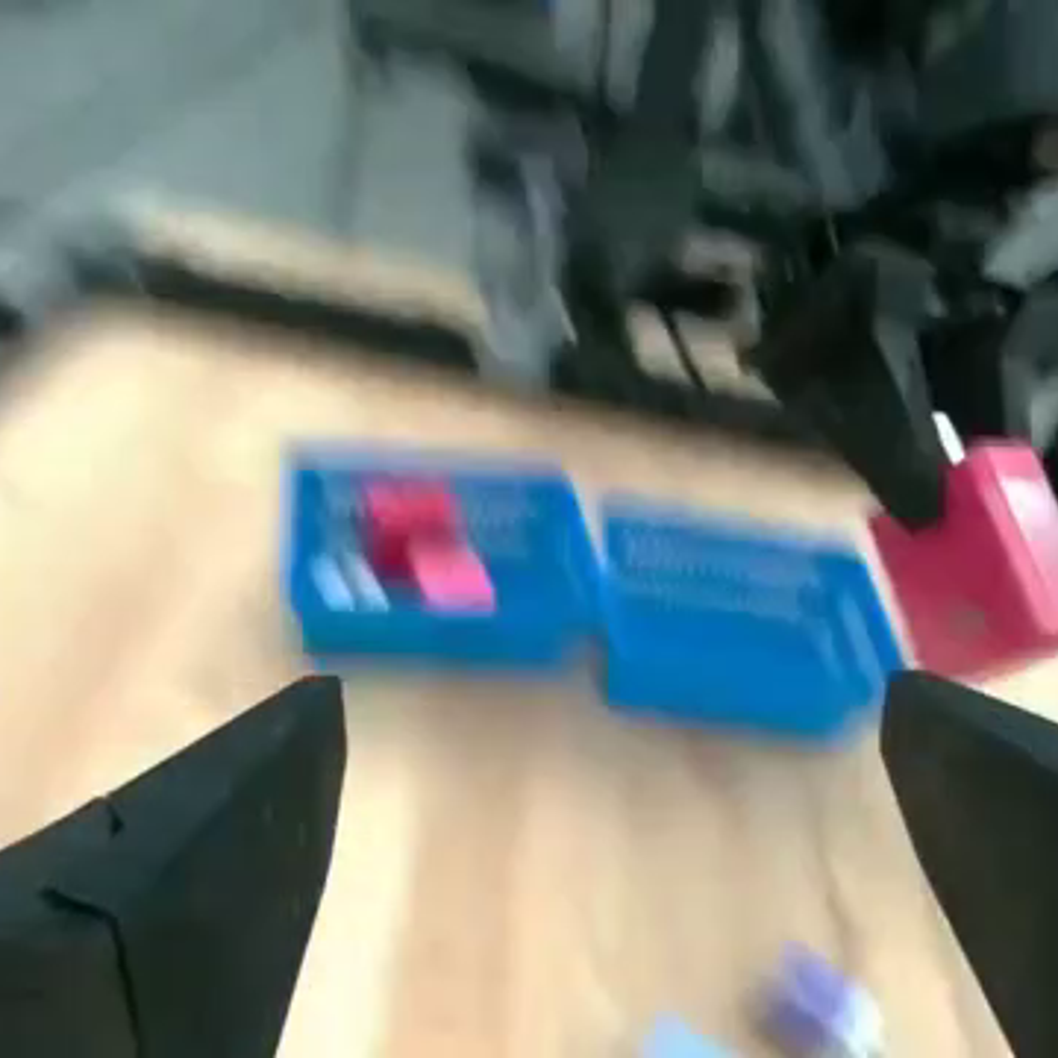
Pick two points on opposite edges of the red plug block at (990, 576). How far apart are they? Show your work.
Actual span ~ 5.6 cm
Endpoints: (951, 468), (1021, 661)
Span in the image = sqrt((1021 - 951)**2 + (661 - 468)**2) = 205 px
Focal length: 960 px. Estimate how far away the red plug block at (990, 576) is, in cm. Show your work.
Distance from the camera = focal length * actual span / span in the image = 960 * 5.6 / 205 = 26.2 cm
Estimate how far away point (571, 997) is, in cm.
36.1
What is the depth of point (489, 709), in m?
0.46
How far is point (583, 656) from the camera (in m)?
0.50
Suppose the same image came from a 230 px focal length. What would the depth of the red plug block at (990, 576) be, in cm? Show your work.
Distance from the camera = focal length * actual span / span in the image = 230 * 5.6 / 205 = 6.3 cm
